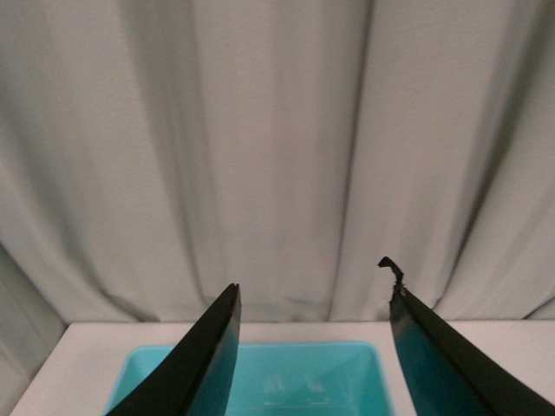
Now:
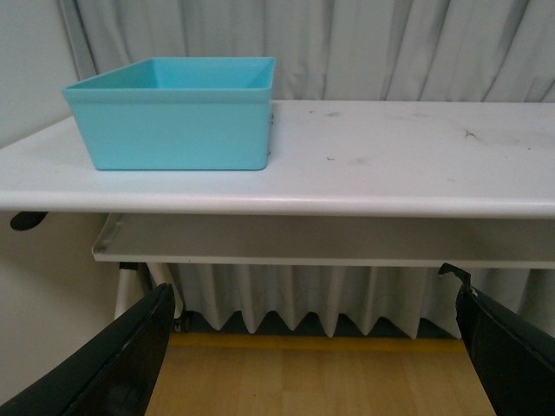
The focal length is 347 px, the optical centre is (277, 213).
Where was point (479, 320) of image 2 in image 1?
on the gripper
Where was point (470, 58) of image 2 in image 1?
out of view
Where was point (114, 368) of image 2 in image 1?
on the gripper
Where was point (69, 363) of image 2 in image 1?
on the gripper
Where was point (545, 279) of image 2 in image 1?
out of view
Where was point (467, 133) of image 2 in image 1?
out of view
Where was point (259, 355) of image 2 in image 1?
out of view
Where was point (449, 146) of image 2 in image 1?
out of view
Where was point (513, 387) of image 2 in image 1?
on the gripper
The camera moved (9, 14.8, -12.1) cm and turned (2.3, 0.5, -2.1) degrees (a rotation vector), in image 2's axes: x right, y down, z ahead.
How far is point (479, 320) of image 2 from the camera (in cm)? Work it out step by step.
Match in image 1: it moves with the camera, so can't triangulate
Estimated depth ≈ 8.8 cm
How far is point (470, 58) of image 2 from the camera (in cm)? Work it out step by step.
Match in image 1: out of view, so can't triangulate
Estimated depth ≈ 66.6 cm
